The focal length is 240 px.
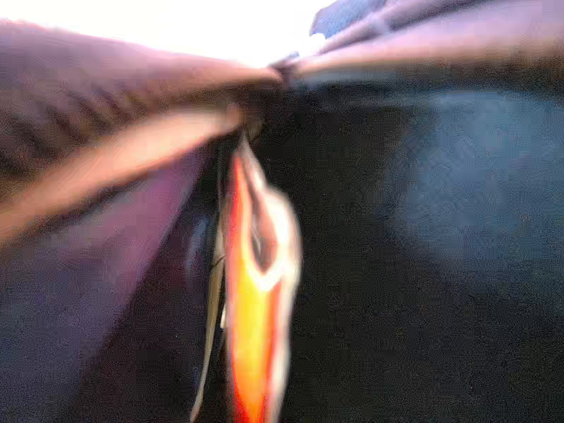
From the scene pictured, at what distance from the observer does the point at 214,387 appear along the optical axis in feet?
0.284

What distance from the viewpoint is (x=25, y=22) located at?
36mm

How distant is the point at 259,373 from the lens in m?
0.070

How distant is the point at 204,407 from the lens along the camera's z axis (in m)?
0.089

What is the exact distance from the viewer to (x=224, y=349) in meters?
0.083
